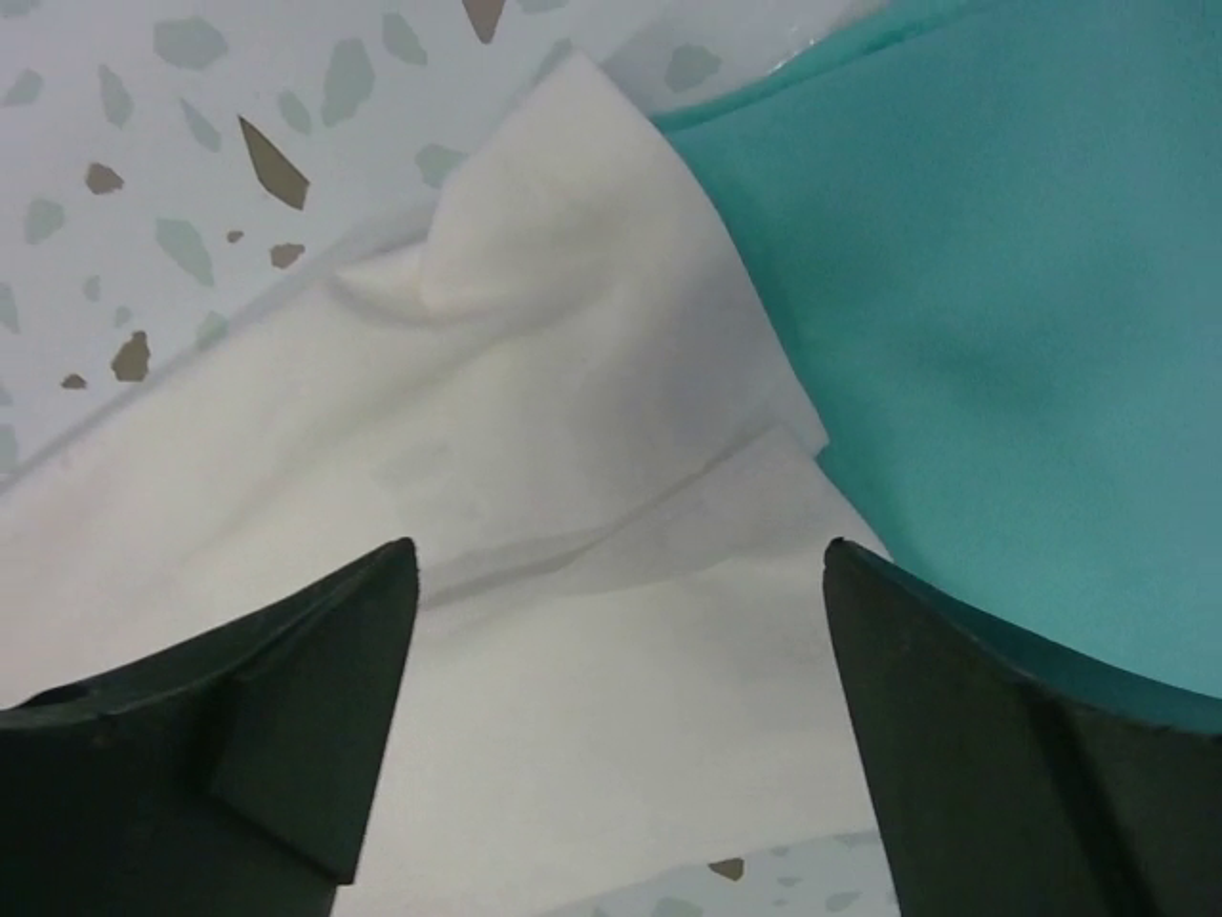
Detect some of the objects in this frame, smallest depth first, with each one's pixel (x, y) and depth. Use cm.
teal cloth: [984, 239], 17.3 cm
white cloth: [594, 438], 20.9 cm

